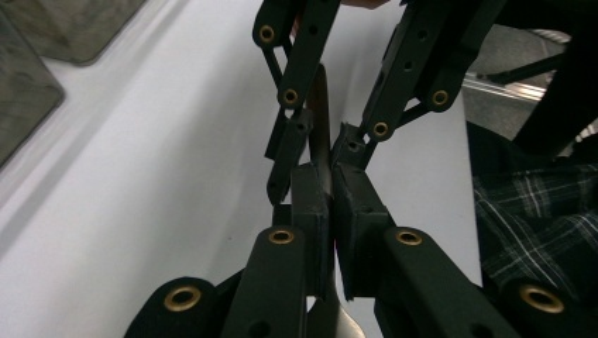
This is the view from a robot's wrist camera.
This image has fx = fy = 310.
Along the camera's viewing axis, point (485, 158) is 27.4 cm out.
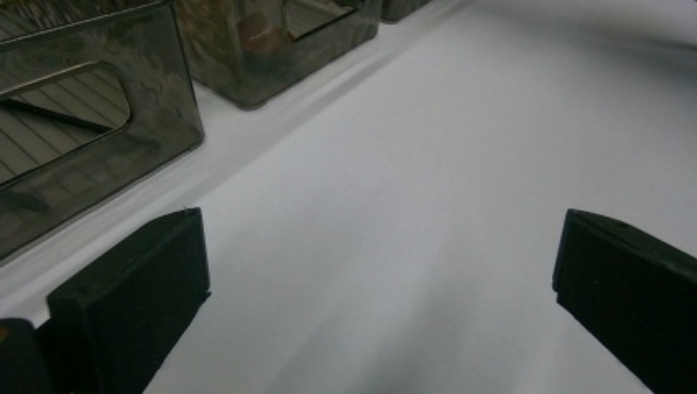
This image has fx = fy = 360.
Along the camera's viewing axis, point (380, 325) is 14.3 cm out.
